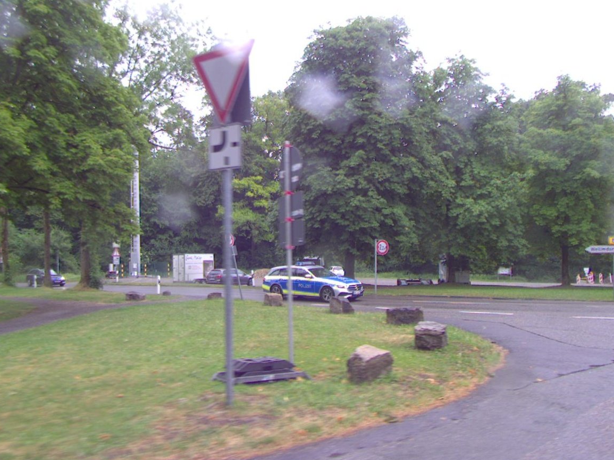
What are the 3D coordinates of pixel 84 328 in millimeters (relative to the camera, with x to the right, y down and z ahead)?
(-5317, 2262, 11956)

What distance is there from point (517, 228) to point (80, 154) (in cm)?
2554

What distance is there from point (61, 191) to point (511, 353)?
14743 millimetres

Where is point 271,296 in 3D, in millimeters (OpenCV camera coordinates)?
(-1393, 2425, 19901)

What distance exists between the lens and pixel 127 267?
62.9 meters

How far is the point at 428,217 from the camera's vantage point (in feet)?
113

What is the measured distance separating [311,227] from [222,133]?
25.9 m

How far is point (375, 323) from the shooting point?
1224 cm

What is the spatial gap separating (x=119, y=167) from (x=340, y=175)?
43.2ft

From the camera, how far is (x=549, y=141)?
124 ft

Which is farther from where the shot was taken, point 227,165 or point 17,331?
point 17,331

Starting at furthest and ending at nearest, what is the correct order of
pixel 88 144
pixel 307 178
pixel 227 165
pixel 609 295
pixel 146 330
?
pixel 307 178, pixel 609 295, pixel 88 144, pixel 146 330, pixel 227 165

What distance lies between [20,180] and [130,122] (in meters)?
4.78

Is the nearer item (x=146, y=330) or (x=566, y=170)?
(x=146, y=330)

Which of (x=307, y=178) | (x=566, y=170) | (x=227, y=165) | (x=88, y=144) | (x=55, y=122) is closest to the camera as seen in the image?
(x=227, y=165)

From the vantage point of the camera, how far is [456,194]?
32825 mm

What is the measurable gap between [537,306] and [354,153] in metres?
14.1

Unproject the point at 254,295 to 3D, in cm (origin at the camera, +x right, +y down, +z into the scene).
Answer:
(-219, 263, 2159)

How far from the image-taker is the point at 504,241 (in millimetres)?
33777

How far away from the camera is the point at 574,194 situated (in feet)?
112

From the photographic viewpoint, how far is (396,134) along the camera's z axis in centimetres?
2993

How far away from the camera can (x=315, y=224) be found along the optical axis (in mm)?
30862

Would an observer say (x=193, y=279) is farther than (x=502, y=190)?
Yes
